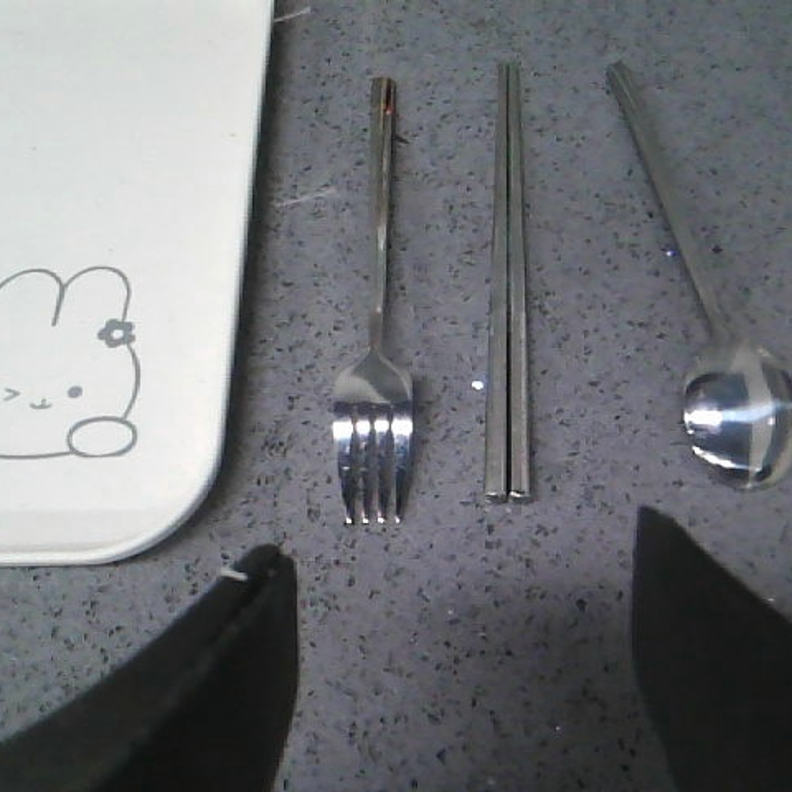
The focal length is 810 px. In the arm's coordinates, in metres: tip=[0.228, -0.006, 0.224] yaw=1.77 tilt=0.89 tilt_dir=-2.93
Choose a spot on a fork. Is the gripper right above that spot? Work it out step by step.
Fork: at (372, 388)
Where the gripper would land: (483, 718)
Gap right in the picture ≈ -0.032 m
Gap up in the picture ≈ 0.095 m
Picture right, in the arm's axes = (cos(yaw), sin(yaw)) = (cos(1.77), sin(1.77)) = (-0.198, 0.980)
Picture up, in the arm's axes = (-sin(yaw), cos(yaw)) = (-0.980, -0.198)
Move = gap right × picture right + gap up × picture up = -0.032 × (-0.198, 0.980) + 0.095 × (-0.980, -0.198) = (-0.087, -0.050) m
New position = tip + move = (0.228, -0.006) + (-0.087, -0.050) = (0.141, -0.056) m
Length of the move = √((-0.087)² + (-0.050)²) = 0.100 m
Lined up (within 0.02 m)? 0.100 ≥ 0.02, so no
